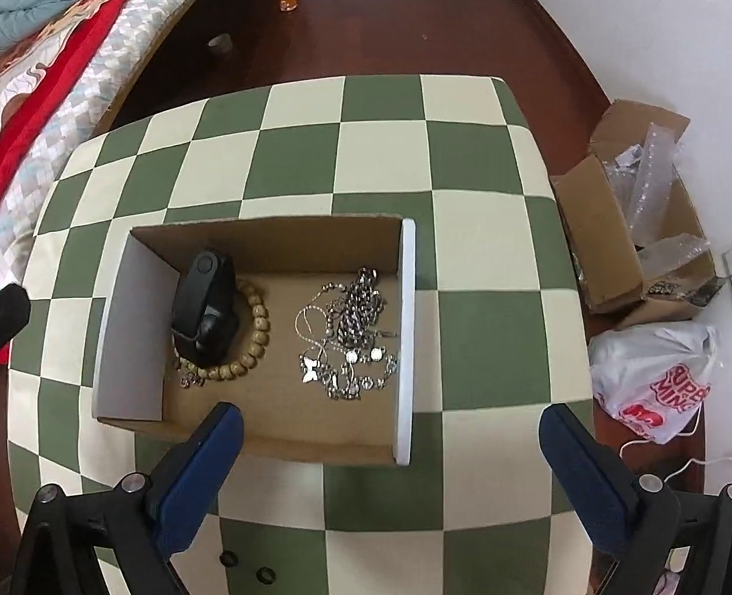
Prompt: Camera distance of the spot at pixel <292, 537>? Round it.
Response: Roughly 8 inches

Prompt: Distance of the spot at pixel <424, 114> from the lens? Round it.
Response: Roughly 12 inches

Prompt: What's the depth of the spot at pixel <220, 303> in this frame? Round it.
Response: Roughly 8 inches

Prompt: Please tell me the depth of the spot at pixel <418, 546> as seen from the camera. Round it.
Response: Roughly 8 inches

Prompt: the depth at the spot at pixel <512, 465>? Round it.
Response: Roughly 8 inches

